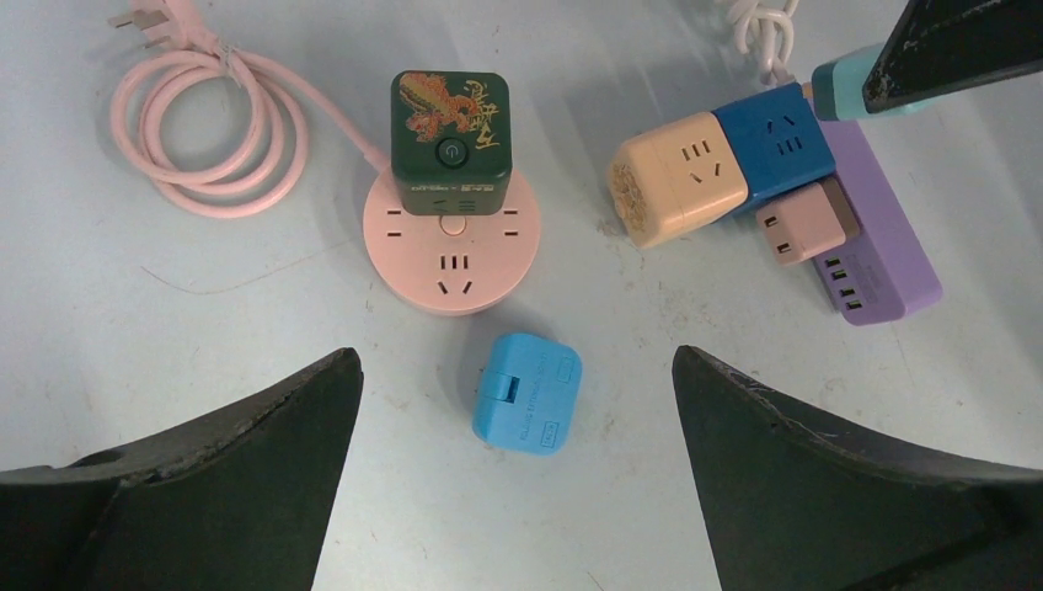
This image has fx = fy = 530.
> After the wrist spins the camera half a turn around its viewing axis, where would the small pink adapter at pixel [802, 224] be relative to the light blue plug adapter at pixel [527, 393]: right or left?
left
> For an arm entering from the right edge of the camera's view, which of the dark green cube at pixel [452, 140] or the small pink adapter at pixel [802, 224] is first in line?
the small pink adapter
